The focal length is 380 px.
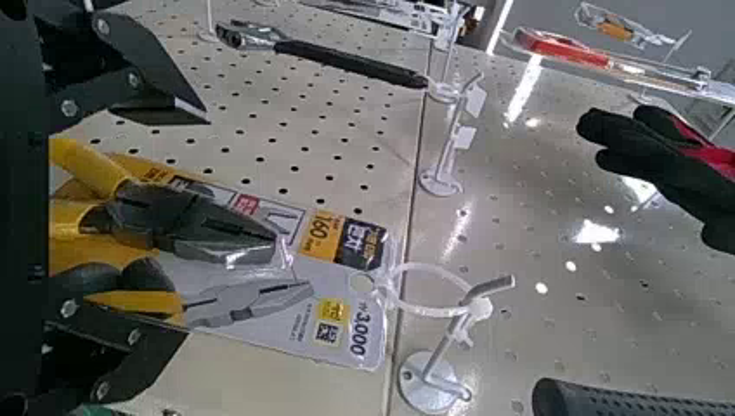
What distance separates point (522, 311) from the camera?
0.804 ft

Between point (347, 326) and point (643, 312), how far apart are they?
0.806ft

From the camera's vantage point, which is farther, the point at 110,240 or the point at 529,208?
the point at 529,208

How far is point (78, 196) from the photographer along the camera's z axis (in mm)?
139

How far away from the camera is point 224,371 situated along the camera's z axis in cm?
18.3

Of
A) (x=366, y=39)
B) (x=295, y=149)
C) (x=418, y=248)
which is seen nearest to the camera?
(x=418, y=248)

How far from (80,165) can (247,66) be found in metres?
0.30

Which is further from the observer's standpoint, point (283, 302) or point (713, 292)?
point (713, 292)

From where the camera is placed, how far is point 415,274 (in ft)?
0.82

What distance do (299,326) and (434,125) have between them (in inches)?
12.46

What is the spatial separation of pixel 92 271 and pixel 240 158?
188 millimetres

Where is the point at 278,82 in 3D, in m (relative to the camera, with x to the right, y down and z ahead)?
(-0.097, -0.137, 0.399)

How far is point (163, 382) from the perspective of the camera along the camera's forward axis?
17.5 cm

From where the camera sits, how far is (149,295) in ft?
0.40

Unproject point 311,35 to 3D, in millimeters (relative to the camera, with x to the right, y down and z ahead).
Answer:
(-80, -242, 515)

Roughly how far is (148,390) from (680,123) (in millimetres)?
412

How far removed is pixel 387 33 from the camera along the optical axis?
1.905 feet

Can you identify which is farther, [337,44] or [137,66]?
[337,44]

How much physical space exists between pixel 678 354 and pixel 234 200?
0.29 meters

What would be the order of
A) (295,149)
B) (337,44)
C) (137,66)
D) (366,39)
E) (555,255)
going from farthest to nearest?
(366,39)
(337,44)
(295,149)
(555,255)
(137,66)

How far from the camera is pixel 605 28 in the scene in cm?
50.3

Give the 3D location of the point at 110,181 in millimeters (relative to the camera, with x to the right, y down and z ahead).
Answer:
(-97, -11, 139)

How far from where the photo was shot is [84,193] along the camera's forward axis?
14.1 centimetres
